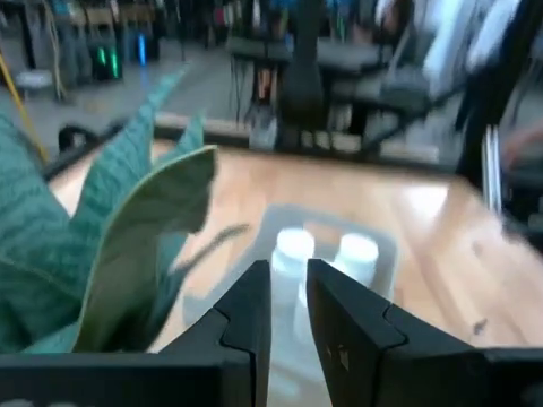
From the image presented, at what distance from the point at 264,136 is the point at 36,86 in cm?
328.6

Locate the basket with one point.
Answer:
(382, 265)

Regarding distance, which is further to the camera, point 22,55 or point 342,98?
point 22,55

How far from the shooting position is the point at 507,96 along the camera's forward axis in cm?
64.3

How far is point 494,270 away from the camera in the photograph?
0.466 m

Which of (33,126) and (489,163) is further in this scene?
(33,126)

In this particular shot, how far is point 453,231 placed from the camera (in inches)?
21.32

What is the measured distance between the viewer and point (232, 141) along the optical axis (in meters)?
0.737

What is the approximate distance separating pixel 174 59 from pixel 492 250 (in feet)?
13.531

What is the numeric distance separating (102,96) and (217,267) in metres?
3.321

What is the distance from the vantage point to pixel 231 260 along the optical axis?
0.418 metres

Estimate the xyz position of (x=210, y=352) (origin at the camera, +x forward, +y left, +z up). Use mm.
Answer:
(57, 10, -23)

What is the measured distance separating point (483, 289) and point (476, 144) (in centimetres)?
35.7

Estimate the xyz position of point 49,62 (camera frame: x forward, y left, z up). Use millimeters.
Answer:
(3268, 2062, 1305)

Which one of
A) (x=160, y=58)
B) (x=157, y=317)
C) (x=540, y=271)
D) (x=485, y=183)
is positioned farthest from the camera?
(x=160, y=58)

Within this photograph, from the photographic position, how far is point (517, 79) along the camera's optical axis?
2.076 feet

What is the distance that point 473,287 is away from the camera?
16.94 inches

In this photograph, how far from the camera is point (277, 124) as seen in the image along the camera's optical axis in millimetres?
756
